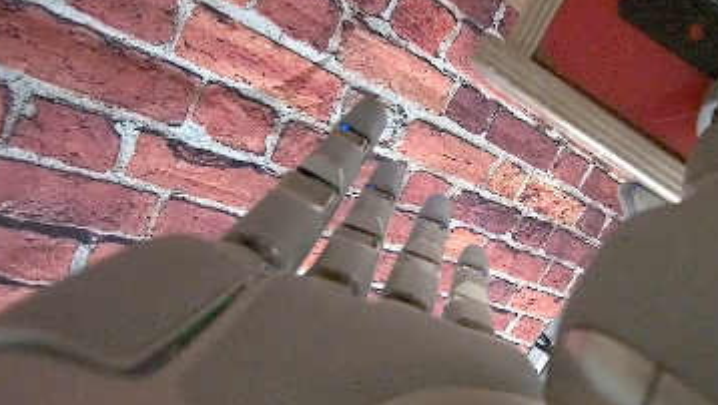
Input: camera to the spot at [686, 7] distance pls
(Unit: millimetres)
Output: 105 millimeters.
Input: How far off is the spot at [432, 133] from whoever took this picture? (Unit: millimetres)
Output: 652 millimeters.
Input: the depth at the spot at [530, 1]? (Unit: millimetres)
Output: 122 millimeters.
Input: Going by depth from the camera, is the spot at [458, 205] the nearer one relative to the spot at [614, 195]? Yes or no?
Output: Yes.
